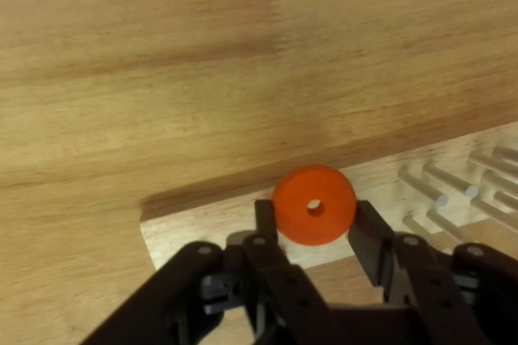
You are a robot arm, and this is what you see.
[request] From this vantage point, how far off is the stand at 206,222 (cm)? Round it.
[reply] 19 cm, roughly.
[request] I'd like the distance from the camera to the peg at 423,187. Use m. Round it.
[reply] I'd say 0.18 m.
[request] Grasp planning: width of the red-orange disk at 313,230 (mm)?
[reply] Around 34 mm, I'd say.
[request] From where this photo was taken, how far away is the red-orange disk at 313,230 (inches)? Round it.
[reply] Approximately 6 in.
